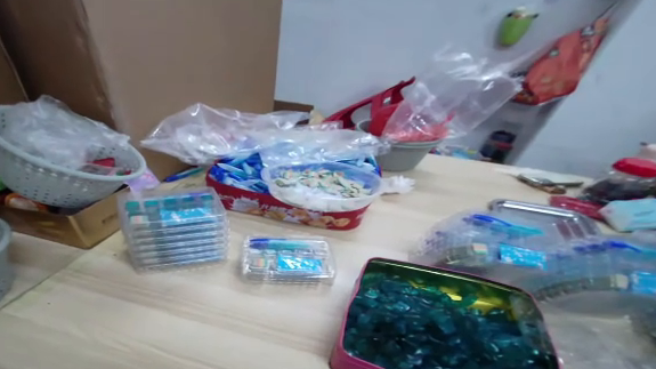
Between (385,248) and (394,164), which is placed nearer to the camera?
(385,248)

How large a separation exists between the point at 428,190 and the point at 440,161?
0.800 ft

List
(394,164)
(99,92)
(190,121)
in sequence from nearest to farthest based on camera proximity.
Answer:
1. (99,92)
2. (190,121)
3. (394,164)

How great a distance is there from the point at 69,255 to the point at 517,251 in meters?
0.710

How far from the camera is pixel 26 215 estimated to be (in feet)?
1.737

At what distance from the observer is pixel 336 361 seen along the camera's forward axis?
39.7cm

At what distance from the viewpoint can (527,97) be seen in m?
1.824

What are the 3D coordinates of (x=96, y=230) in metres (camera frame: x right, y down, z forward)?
(-0.399, 0.097, 0.558)

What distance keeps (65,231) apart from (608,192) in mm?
1255

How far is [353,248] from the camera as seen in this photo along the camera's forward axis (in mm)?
673

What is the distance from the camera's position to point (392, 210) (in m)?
0.844

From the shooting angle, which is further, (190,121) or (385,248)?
(190,121)

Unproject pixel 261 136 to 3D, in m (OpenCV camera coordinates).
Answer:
(-0.164, -0.147, 0.910)

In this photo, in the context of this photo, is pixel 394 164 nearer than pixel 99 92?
No

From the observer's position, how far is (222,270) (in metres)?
0.543

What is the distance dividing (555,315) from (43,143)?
31.19 inches

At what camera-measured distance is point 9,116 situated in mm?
465

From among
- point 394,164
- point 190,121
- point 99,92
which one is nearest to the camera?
point 99,92

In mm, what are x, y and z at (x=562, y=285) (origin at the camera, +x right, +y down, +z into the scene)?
(337, 196, 550)

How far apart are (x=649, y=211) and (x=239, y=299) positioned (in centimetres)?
93.1

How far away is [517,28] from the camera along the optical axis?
6.202ft

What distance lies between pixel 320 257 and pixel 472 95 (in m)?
0.718

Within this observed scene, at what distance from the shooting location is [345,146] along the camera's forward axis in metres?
0.879
